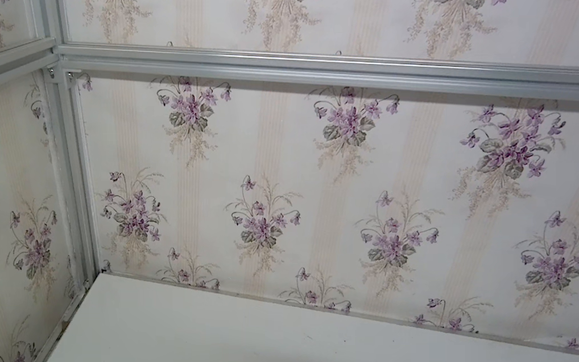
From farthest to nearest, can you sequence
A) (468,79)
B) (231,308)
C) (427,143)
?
(231,308)
(427,143)
(468,79)

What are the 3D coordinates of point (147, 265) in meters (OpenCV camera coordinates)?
(-0.265, 0.146, 0.668)

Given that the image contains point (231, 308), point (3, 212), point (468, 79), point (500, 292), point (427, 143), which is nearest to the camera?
point (3, 212)

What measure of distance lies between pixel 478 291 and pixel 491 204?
146 millimetres

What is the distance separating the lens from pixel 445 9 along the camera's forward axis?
530 mm

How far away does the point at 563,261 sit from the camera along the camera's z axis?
2.212ft

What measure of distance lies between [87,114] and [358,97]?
402 millimetres

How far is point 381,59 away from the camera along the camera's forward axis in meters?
0.529

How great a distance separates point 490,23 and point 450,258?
0.322m

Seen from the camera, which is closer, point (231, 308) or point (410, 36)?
point (410, 36)

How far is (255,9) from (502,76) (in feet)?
0.991

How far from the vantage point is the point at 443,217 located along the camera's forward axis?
2.115 ft

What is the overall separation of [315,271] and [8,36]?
0.559 metres

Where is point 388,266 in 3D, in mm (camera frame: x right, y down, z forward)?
(152, 131, 676)

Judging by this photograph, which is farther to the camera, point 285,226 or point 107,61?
point 285,226

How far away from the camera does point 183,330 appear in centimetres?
58.6

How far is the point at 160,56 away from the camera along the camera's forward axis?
18.94 inches

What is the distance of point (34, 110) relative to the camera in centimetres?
47.0

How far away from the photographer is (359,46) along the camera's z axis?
53.9 centimetres

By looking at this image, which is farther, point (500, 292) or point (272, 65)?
point (500, 292)

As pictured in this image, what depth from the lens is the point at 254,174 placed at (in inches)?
23.85

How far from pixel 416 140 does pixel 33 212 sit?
56.1 centimetres

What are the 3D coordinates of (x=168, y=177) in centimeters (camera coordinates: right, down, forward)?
(-19.9, -0.6, 59.9)
